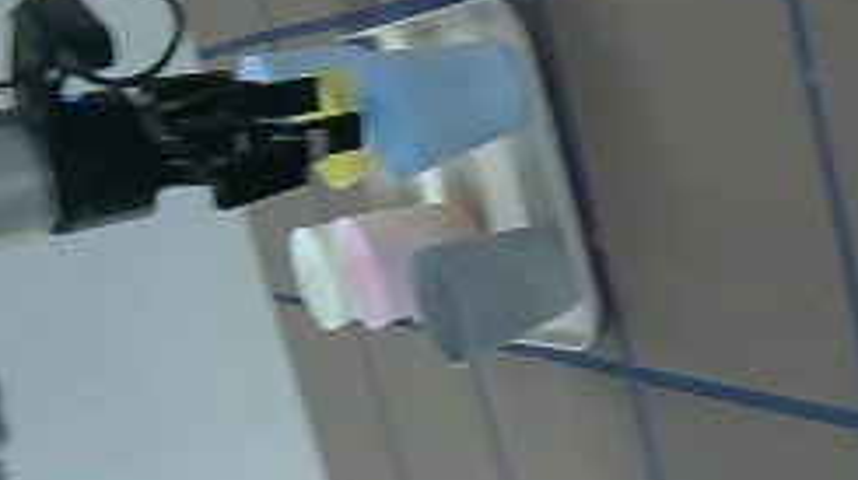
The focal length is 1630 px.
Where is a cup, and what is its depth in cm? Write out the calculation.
Location: (488, 289)
Endpoints: (422, 313), (569, 267)
Size in the image = √((569 − 422)² + (313 − 267)²) = 154 px
True size ≈ 9.6 cm
Distance = focal length × true size / size in the image = 1630 × 9.6 / 154 = 101.6 cm
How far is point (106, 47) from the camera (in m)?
0.88
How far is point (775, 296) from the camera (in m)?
0.81
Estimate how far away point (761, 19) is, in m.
0.75
